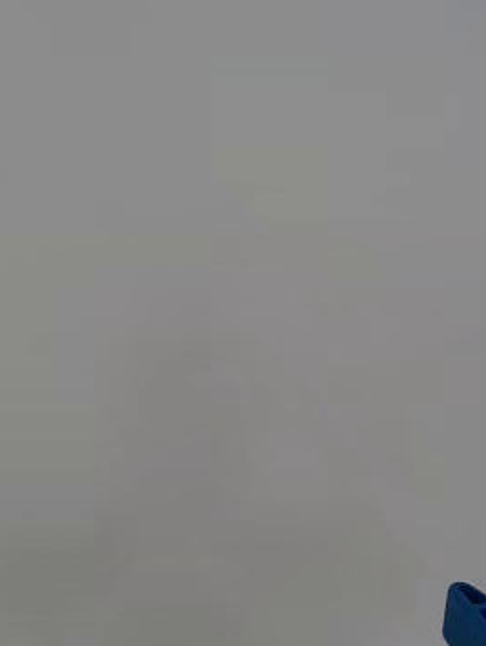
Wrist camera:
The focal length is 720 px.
Question: Distance of the spot at pixel <117, 162> from the lens?
Answer: The camera is 25 centimeters from the spot at pixel <117, 162>.

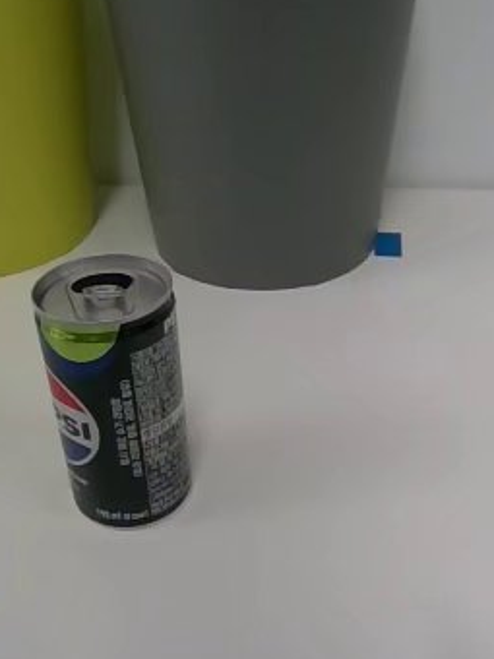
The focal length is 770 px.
Question: Distance of the spot at pixel <8, 514> from the lens?
Answer: The camera is 32 centimeters from the spot at pixel <8, 514>.

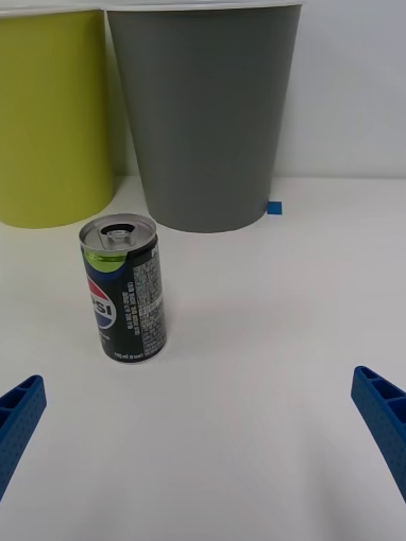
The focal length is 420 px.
Question: Distance of the spot at pixel <39, 174> from the lens?
Answer: The camera is 46 centimeters from the spot at pixel <39, 174>.

